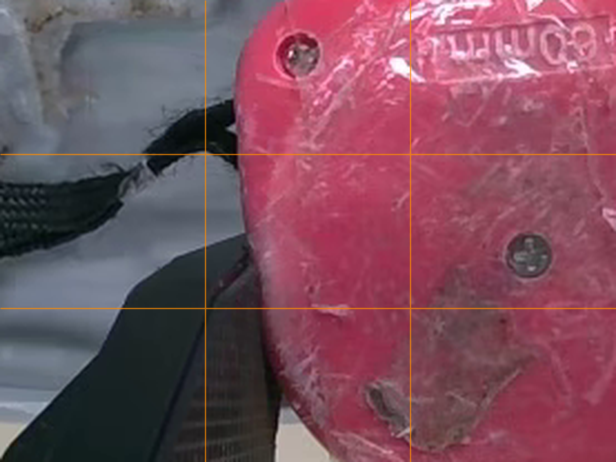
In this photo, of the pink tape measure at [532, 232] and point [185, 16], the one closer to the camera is the pink tape measure at [532, 232].
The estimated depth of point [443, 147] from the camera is 86 millimetres.
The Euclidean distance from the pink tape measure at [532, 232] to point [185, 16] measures 58 millimetres.
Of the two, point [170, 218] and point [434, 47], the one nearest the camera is point [434, 47].
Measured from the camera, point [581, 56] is 82 millimetres away.
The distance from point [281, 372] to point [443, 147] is 29 millimetres.
